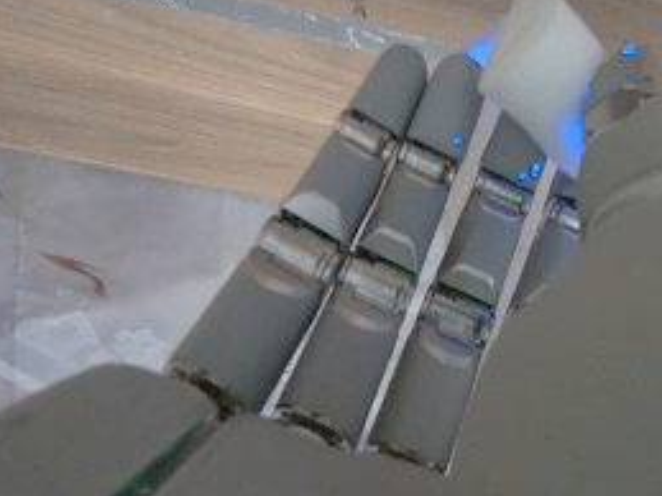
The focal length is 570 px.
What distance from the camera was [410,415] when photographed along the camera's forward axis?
4.22 inches

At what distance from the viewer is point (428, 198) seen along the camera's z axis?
0.126 m

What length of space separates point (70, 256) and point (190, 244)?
0.308 ft

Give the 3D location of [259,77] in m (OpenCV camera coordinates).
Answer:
(-0.035, -0.083, 0.335)

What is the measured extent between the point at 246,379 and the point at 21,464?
35mm

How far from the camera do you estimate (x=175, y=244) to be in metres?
0.524

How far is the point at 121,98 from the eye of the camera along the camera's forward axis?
0.396m

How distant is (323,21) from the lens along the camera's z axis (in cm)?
27.4

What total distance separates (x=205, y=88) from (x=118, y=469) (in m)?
0.317

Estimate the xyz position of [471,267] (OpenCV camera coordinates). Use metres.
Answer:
(0.032, 0.004, 0.124)

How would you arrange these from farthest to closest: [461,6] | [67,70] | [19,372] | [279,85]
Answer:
[19,372] → [67,70] → [279,85] → [461,6]

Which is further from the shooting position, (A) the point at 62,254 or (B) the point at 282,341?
(A) the point at 62,254

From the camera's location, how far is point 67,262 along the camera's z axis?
519mm

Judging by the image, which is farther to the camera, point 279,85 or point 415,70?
point 279,85

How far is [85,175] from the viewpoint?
540 mm

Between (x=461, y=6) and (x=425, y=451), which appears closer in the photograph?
(x=425, y=451)

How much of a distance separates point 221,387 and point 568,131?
0.295 ft

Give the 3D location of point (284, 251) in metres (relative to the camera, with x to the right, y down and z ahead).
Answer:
(-0.008, 0.001, 0.110)

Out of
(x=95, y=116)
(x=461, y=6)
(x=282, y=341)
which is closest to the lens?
(x=282, y=341)

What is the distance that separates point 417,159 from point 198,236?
42.0 centimetres

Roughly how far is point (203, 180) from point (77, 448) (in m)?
0.460

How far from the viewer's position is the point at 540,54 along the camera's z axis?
122mm

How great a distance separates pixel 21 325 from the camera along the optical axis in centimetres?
50.6
